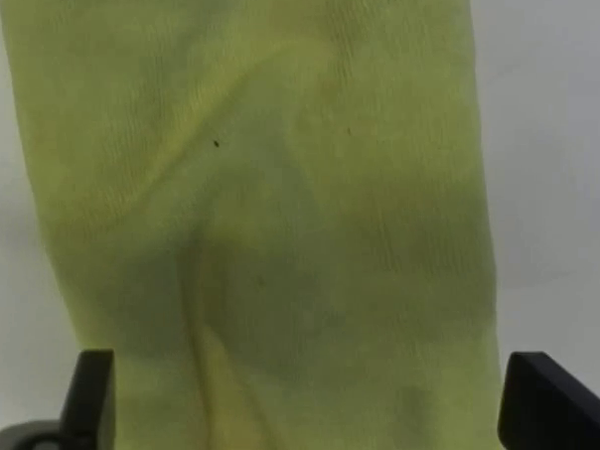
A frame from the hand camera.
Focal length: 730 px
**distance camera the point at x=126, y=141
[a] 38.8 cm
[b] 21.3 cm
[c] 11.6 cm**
b

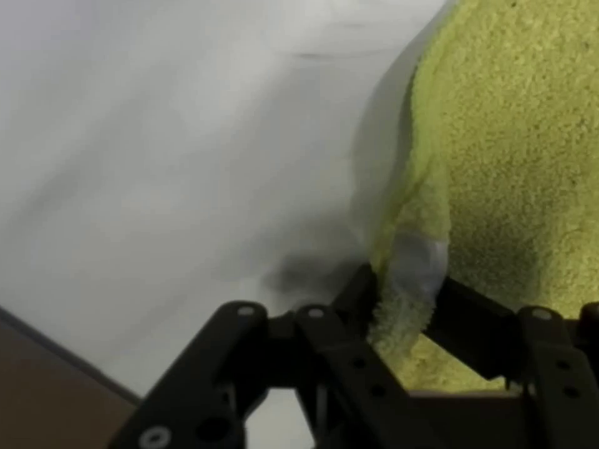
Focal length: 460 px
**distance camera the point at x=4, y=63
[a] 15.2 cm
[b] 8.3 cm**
a

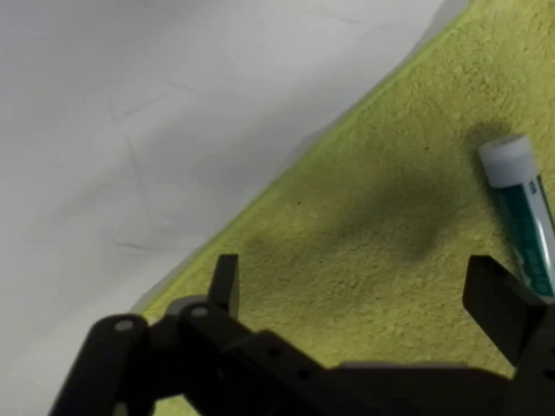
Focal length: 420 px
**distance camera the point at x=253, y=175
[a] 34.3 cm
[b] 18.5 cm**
b

